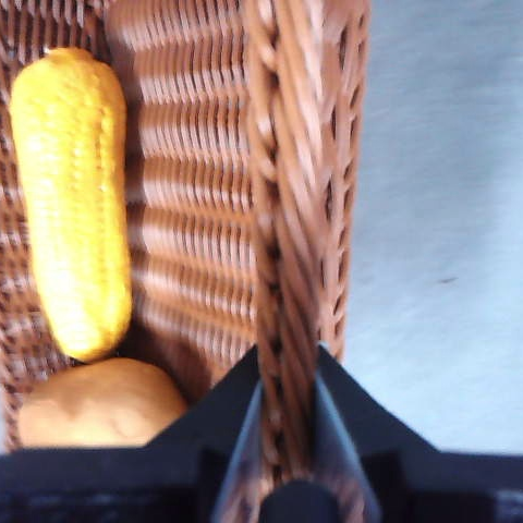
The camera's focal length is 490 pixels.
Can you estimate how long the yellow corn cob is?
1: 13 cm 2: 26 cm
1: 13 cm
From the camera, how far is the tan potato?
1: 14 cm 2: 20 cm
2: 20 cm
